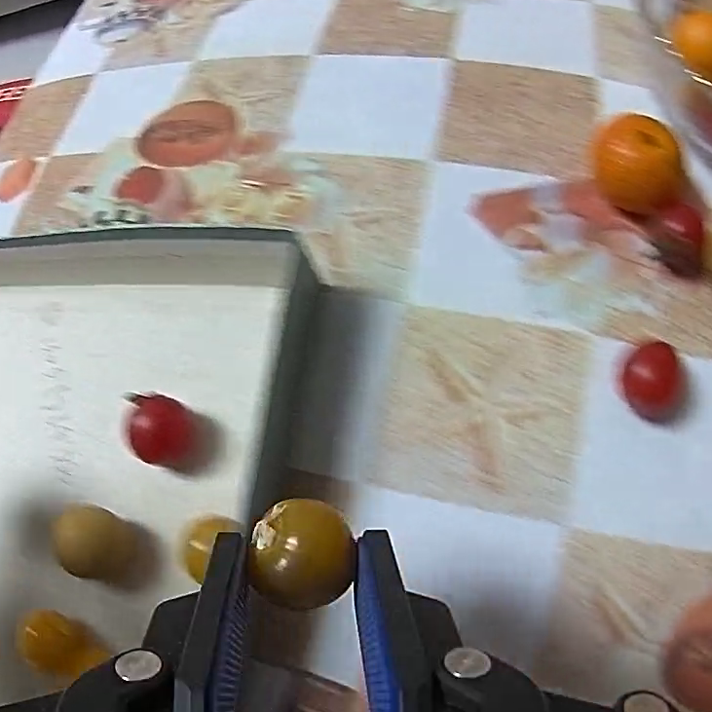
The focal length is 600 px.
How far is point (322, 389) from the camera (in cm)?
20.0
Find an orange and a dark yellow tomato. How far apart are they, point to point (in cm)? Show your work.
Orange: at (635, 161), depth ≈ 16.6 cm
Dark yellow tomato: at (301, 550), depth ≈ 11.3 cm
Difference across the image ≈ 15.7 cm
Depth difference = 16.6 − 11.3 = 5.3 cm
Total distance = √(difference across the image² + depth difference²) = √(15.7² + 5.3²) = 16.6 cm
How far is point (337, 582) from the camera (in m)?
0.115
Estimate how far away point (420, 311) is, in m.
0.199
